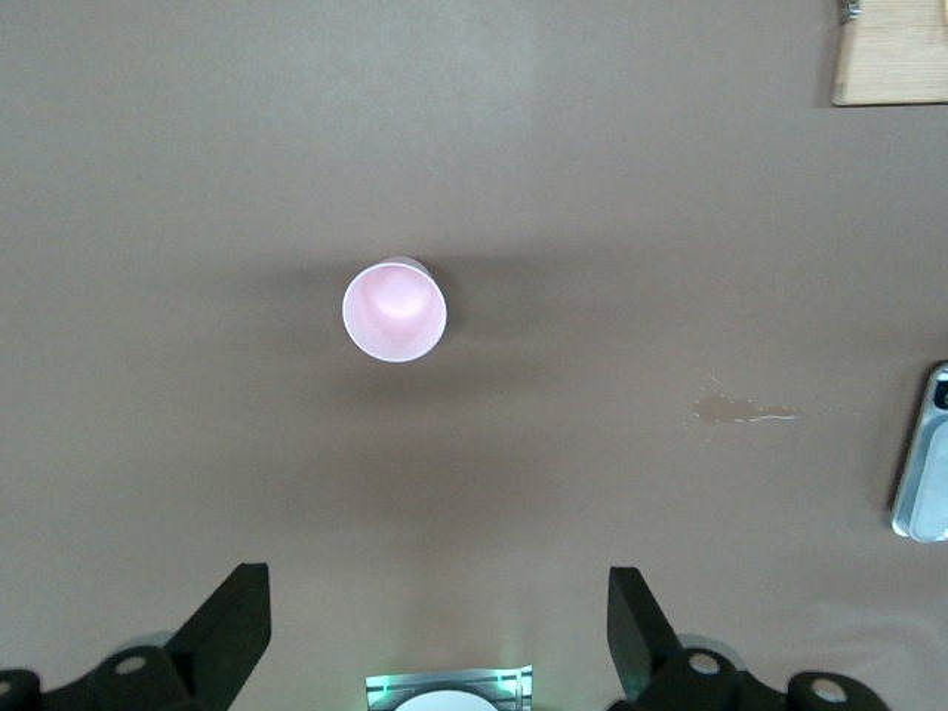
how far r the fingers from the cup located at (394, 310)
0.359 metres from the fingertips.
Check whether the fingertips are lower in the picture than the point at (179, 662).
No.
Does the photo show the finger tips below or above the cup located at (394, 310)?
In the photo, the finger tips are below the cup located at (394, 310).
